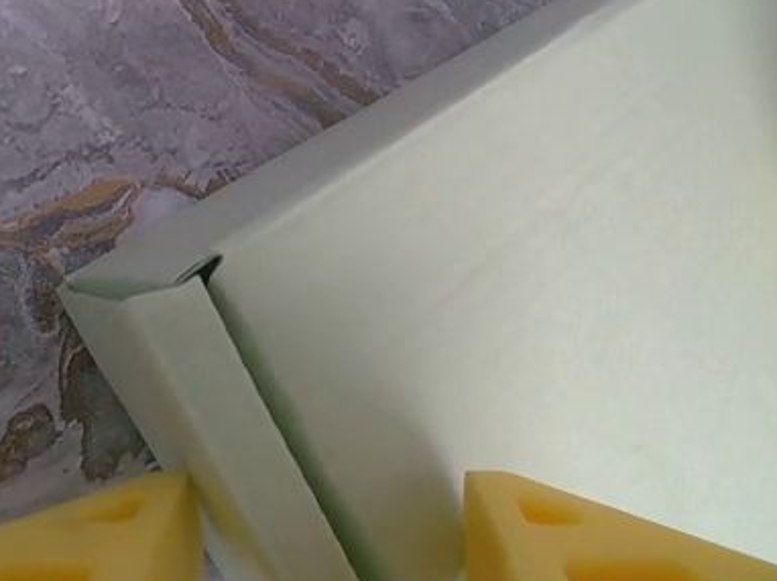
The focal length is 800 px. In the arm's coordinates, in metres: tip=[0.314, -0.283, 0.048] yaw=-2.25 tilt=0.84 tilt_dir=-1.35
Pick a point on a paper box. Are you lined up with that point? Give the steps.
Paper box: at (566, 267)
Spot straight below the gripper: (328, 518)
Error right in the image ~ 0.033 m
Error up in the image ~ 0.031 m
Image right, in the arm's axes = (cos(yaw), sin(yaw)) = (cos(-2.25), sin(-2.25)) = (-0.628, -0.778)
Image up, in the arm's axes = (-sin(yaw), cos(yaw)) = (0.778, -0.628)
Move = error right * image right + error up * image up = 0.033 * (-0.628, -0.778) + 0.031 * (0.778, -0.628) = (0.003, -0.045) m
New position = tip + move = (0.314, -0.283) + (0.003, -0.045) = (0.317, -0.328) m
Distance to move = sqrt(0.003**2 + (-0.045)**2) = 0.045 m
Lined up (within 0.02 m)? 0.045 >= 0.02, so no
